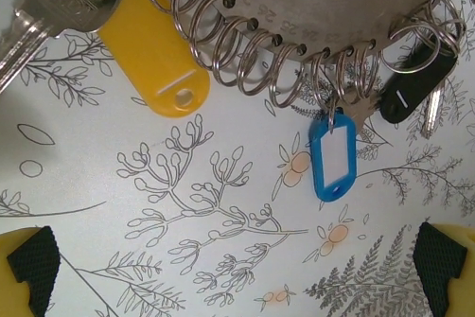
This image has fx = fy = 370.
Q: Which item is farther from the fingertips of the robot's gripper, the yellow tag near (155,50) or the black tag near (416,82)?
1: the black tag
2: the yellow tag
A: 1
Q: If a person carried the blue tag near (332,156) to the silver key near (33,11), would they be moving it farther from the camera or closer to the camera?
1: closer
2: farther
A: 1
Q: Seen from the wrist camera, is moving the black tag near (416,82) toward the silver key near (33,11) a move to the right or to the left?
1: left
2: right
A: 1
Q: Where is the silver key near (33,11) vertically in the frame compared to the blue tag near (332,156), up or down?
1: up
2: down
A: 1
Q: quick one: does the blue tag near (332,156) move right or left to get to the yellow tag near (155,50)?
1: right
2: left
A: 2
